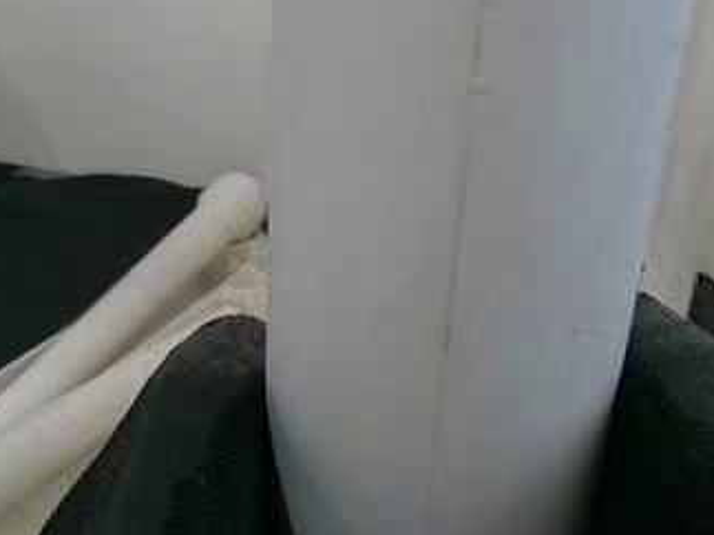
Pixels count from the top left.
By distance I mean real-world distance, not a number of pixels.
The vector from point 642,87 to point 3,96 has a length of 33.6 inches.
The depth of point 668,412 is 2.8 inches.
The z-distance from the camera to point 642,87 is 2.5 inches.
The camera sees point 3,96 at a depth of 32.5 inches.
